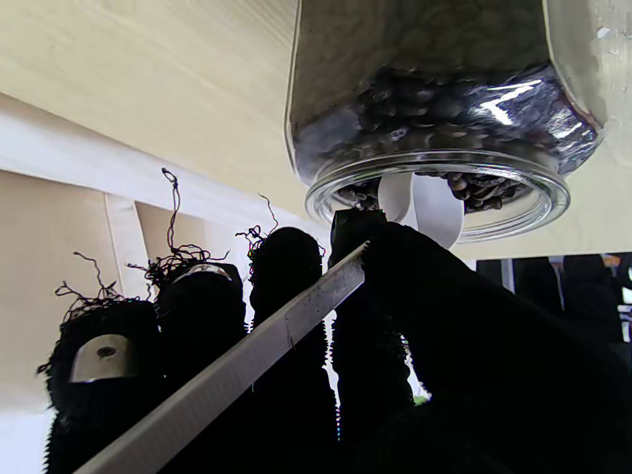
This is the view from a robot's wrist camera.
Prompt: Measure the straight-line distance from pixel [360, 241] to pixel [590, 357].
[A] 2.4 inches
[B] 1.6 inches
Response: A

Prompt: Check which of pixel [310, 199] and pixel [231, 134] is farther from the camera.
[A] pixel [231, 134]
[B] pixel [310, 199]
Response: A

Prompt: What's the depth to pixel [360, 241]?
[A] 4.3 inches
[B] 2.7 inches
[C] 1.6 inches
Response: A

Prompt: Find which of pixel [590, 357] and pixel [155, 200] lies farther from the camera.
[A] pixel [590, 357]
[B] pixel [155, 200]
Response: B

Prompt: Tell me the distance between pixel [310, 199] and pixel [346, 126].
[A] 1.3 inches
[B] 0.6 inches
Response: A

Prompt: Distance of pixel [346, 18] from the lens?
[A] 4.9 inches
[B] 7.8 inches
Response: A

